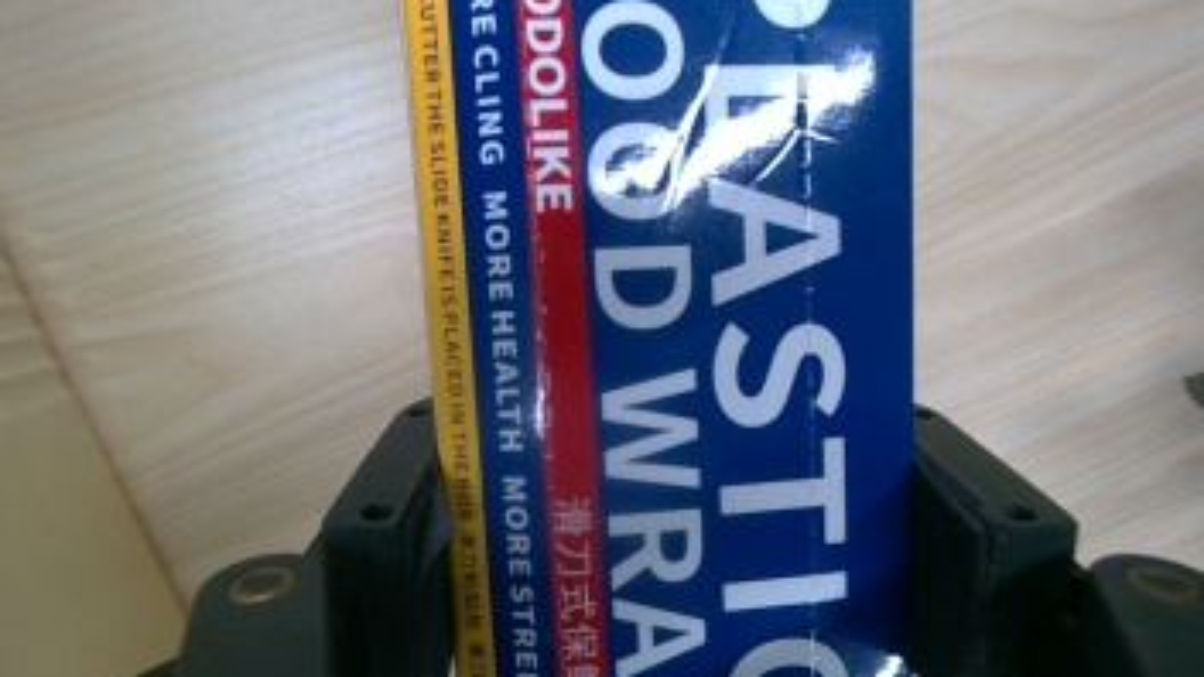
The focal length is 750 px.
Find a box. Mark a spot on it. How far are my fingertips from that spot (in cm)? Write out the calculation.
Where the fingertips would meet: at (652, 449), depth ≈ 11.4 cm
Box: at (661, 135), depth ≈ 7.7 cm
Forward = object depth - fingertip depth = 7.7 - 11.4 = -3.7 cm
Right of the fingertips ≈ -0.2 cm
Down from the fingertips ≈ -3.5 cm
Distance = √(forward² + right² + down²) = √((-3.7)² + (-0.2)² + (-3.5)²) = 5.1 cm
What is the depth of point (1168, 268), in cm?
29.5
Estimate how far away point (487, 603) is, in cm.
8.1
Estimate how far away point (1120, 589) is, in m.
0.065
